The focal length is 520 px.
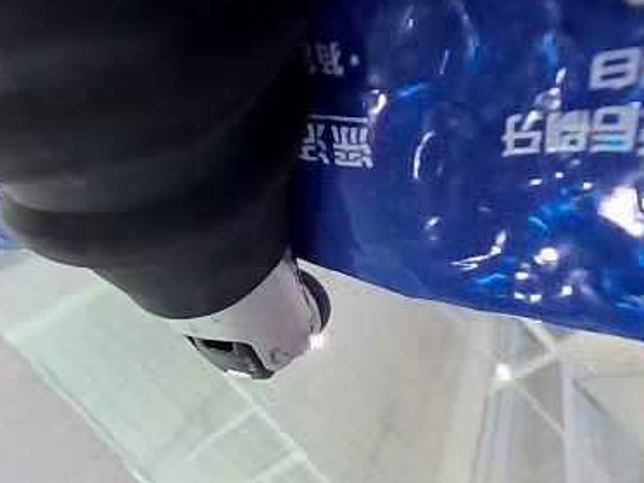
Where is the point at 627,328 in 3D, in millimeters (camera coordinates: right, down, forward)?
(46, 13, 82)

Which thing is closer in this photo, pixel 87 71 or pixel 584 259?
pixel 87 71

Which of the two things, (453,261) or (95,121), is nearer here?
(95,121)

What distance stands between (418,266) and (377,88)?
0.030 m

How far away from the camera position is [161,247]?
0.229 ft

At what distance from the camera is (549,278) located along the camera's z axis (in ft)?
0.266

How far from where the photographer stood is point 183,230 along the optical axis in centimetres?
6.8

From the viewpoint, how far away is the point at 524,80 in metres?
0.066

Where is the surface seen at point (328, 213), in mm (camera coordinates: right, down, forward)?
(1, -5, 92)

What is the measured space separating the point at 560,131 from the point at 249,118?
40 millimetres

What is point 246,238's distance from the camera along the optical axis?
78 millimetres

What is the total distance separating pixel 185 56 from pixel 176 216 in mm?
20

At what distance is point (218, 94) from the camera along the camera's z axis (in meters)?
0.063

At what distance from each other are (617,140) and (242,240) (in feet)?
0.170

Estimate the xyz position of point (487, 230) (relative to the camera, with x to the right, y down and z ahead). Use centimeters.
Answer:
(2.4, -0.2, 7.8)

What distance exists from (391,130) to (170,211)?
3.4 centimetres

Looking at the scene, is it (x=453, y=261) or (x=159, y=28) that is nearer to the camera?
(x=159, y=28)

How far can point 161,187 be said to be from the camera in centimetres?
6.4

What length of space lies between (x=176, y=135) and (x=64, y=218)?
2.0cm

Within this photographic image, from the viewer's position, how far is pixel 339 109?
79 mm

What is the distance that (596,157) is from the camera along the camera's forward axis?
71 mm
